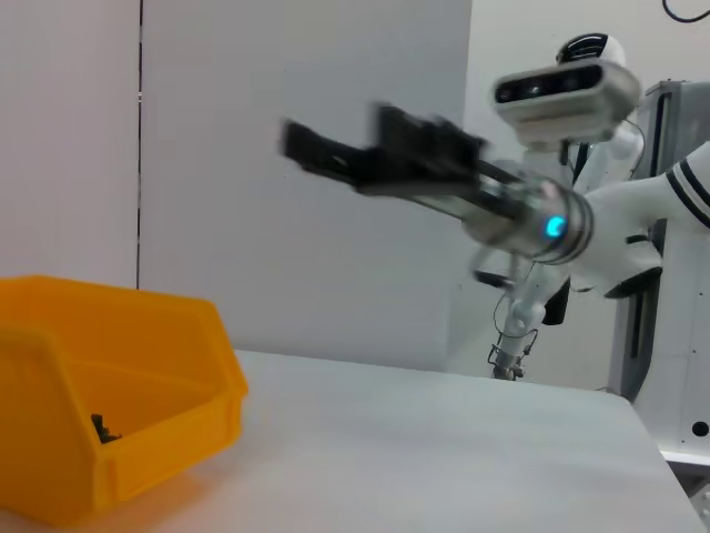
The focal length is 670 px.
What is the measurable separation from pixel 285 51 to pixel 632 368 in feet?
5.13

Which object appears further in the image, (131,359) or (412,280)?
(412,280)

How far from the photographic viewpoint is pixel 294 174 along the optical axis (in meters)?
0.81

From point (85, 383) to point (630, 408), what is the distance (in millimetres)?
515

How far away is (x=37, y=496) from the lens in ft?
1.29

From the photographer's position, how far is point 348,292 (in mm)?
814

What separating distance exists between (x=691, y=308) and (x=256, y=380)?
1.49m

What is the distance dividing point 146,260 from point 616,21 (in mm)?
1974

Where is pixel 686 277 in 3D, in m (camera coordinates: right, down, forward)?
(0.895, 0.020, 1.807)

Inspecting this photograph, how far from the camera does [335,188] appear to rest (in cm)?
80.3

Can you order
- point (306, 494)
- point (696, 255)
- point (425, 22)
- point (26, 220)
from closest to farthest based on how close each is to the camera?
point (306, 494) < point (26, 220) < point (425, 22) < point (696, 255)

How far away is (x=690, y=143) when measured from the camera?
1.79m

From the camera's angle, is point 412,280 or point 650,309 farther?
point 650,309

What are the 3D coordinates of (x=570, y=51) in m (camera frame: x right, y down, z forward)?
(0.613, -0.600, 1.877)

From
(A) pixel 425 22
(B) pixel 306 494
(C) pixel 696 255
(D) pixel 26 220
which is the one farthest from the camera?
(C) pixel 696 255

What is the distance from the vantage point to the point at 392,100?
78.1 centimetres

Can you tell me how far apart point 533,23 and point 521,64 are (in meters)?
0.14

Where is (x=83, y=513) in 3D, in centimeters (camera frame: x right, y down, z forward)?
(-14.3, 13.2, 37.0)

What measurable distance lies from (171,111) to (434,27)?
329 mm

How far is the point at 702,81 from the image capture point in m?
1.77

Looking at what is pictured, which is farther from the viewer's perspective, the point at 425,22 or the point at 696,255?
the point at 696,255

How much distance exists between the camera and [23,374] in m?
0.38

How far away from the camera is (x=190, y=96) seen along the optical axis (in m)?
0.82
